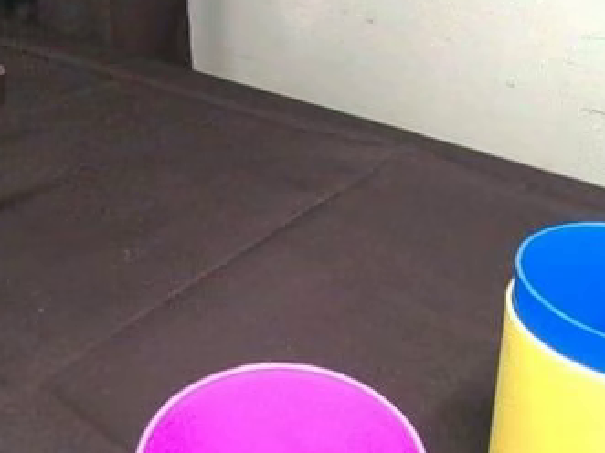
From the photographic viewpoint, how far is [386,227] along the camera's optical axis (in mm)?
413

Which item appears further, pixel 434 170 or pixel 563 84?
pixel 563 84

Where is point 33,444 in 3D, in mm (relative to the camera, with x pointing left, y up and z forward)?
(101, -82, 256)

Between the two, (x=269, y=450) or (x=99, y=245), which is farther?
(x=99, y=245)

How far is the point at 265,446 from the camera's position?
0.620 ft

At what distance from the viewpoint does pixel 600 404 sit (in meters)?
0.18

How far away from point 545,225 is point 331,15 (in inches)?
20.36

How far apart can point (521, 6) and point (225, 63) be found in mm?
410

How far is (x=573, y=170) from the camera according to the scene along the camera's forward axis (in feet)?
2.46

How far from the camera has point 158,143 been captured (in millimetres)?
509

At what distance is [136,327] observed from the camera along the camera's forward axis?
32.2 centimetres

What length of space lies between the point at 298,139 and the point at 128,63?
232 millimetres

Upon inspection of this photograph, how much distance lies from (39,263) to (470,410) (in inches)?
8.89

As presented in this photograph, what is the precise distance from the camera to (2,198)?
429mm

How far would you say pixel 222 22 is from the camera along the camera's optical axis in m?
0.98

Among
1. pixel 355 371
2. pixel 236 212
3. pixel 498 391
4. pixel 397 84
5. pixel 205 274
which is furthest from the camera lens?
pixel 397 84

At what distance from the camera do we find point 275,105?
1.897ft

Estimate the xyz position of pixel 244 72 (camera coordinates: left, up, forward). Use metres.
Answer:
(0.080, 0.202, 0.985)

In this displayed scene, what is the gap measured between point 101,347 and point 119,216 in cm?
12.2

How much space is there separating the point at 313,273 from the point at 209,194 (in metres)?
0.10

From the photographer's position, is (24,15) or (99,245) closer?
(99,245)

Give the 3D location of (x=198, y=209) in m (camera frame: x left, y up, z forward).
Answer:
(0.062, 0.010, 0.426)

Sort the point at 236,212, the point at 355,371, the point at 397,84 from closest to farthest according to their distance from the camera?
the point at 355,371 → the point at 236,212 → the point at 397,84
